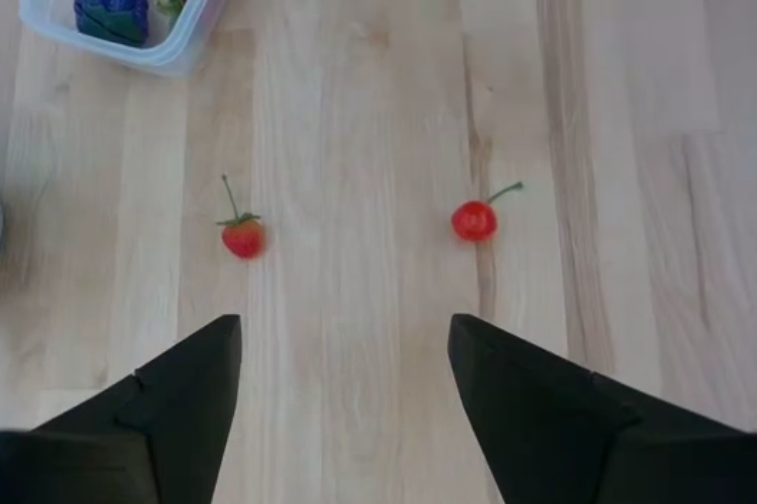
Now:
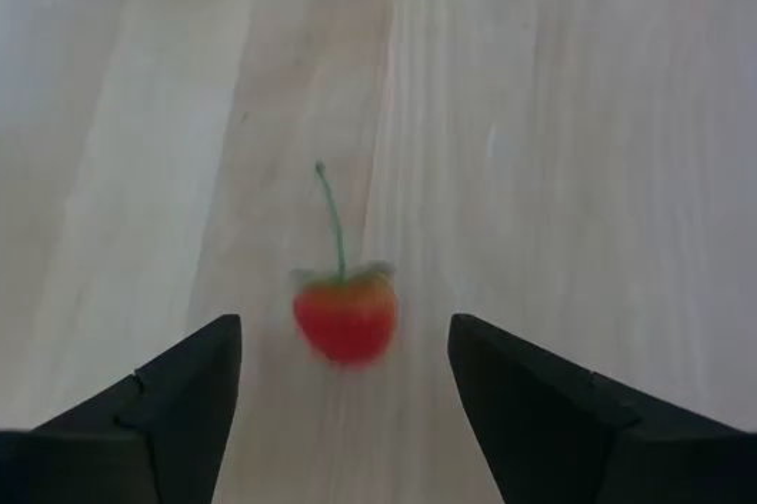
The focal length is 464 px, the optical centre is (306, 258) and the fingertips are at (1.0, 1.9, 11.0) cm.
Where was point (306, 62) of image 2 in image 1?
[216, 122]
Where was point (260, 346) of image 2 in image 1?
[211, 259]
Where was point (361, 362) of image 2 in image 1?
[252, 257]
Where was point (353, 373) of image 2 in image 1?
[251, 263]
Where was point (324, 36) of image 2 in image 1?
[223, 108]
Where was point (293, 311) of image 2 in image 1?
[219, 240]
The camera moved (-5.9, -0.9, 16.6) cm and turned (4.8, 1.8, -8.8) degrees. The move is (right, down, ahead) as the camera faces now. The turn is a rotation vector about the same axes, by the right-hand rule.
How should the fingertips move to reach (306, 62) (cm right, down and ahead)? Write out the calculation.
Same point in image 1: (216, 122)
Lens distortion: small
Without the rotation = (216, 122) rotated by (-4.8, -1.8, 8.8) degrees = (222, 150)
Shift in y = 150 - 62 = 88 px
Pixels from centre = 150 - 258 = -108 px
Depth = (focal length × move down - pixels from centre × move ahead) / shift = (464 × (-0.9) - (-108) × 16.6) / 88 = (-417.6 - (-1792.8)) / 88 = 1375.2 / 88 = 15.6 cm
Right of the camera = (x - centre x) × depth / focal length = (306 - 306) × 15.6 / 464 = 0.0 cm
Down from the camera = (y - centre y) × depth / focal length = (62 - 258) × 15.6 / 464 = -6.6 cm
Offset = (right, down, depth) - fingertips = (0.0, -6.6, 15.6) - (1.0, 1.9, 11.0) = (-1.0, -8.5, 4.6) cm
Between the fingers? no
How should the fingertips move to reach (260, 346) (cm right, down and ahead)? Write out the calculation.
Same point in image 1: (211, 259)
Lens distortion: small
Without the rotation = (211, 259) rotated by (-4.8, -1.8, 8.8) degrees = (193, 282)
Shift in x = 193 - 260 = -67 px
Pixels from centre = 193 - 306 = -113 px
Depth = (focal length × move right - pixels from centre × move ahead) / shift = (464 × (-5.9) - (-113) × 16.6) / (-67) = (-2737.6 - (-1875.8)) / (-67) = -861.8 / (-67) = 12.9 cm
Right of the camera = (x - centre x) × depth / focal length = (260 - 306) × 12.9 / 464 = -1.3 cm
Down from the camera = (y - centre y) × depth / focal length = (346 - 258) × 12.9 / 464 = 2.4 cm
Offset = (right, down, depth) - fingertips = (-1.3, 2.4, 12.9) - (1.0, 1.9, 11.0) = (-2.3, 0.5, 1.9) cm
Between the fingers? no
